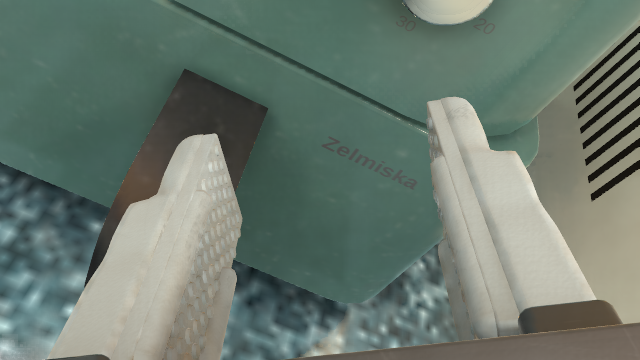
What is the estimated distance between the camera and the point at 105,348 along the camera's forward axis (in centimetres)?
8.8

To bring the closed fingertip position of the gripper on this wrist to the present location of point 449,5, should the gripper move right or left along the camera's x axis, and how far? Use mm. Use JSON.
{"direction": "right", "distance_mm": 36}

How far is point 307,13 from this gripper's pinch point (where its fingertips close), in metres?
0.070

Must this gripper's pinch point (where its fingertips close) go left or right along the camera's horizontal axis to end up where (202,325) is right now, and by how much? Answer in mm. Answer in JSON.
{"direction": "left", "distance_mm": 26}

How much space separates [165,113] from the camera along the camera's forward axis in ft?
0.699

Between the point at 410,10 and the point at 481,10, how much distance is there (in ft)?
0.069

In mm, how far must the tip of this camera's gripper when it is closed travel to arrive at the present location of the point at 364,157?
92

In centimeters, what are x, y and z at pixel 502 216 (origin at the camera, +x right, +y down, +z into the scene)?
(3.1, 0.6, 9.8)

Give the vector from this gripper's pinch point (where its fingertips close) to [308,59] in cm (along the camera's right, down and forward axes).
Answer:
(-0.6, -4.0, 6.0)

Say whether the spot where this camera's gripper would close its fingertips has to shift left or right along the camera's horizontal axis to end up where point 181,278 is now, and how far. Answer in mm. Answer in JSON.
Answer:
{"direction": "left", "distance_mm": 27}

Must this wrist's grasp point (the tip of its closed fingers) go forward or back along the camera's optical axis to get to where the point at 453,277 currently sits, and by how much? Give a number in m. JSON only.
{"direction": "back", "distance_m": 0.032}

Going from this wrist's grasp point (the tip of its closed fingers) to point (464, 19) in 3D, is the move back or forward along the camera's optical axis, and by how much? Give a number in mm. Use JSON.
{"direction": "forward", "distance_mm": 22}

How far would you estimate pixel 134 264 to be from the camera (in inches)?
4.13

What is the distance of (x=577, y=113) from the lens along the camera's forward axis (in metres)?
0.428

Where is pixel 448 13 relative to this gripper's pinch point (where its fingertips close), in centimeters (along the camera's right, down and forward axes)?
(3.6, -4.6, 2.2)

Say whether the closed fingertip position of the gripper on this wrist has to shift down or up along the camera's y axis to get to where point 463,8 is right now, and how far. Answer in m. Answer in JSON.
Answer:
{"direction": "up", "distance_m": 0.047}

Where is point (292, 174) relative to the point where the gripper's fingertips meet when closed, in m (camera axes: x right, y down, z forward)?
(-0.015, 0.002, 0.108)

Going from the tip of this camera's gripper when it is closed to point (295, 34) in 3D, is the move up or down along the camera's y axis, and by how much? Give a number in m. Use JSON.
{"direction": "up", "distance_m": 0.047}
